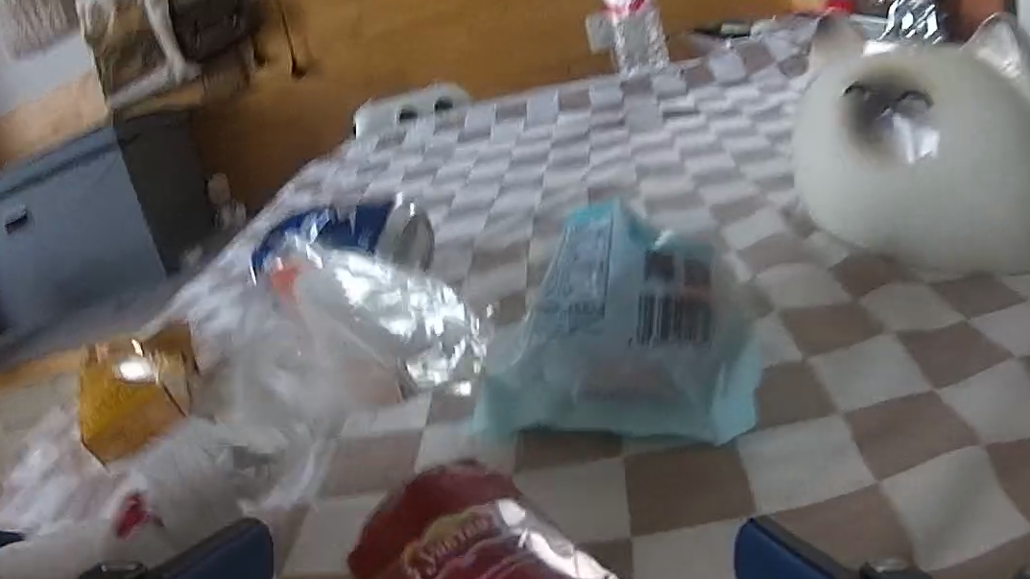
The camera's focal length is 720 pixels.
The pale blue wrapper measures 9 cm across.
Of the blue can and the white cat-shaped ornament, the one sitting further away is the blue can.
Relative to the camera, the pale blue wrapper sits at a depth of 25 cm.
